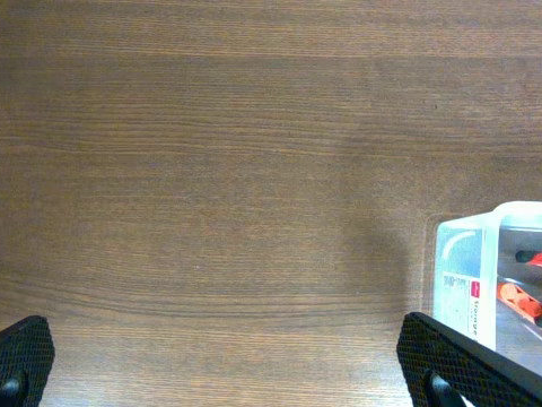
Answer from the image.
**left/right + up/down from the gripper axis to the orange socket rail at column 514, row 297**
259 mm right, 149 mm down

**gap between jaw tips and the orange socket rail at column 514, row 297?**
353 mm

